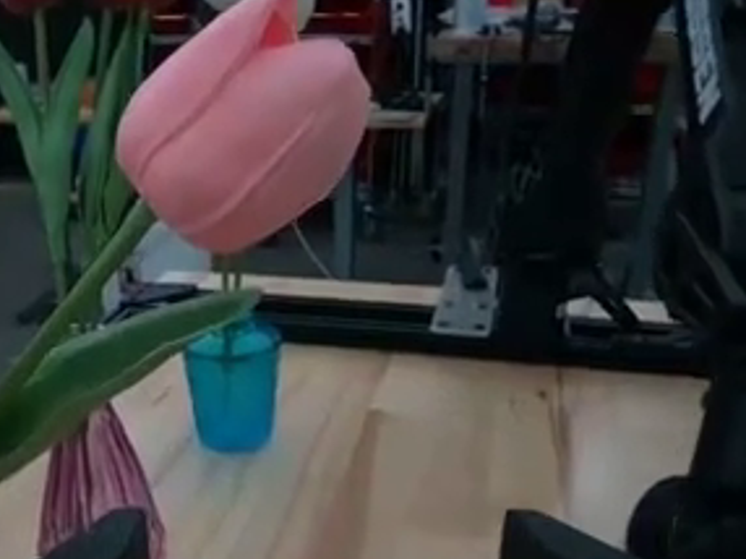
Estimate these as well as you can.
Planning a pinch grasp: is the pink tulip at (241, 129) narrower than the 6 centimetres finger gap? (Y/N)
Y
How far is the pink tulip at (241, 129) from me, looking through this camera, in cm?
14.3 centimetres
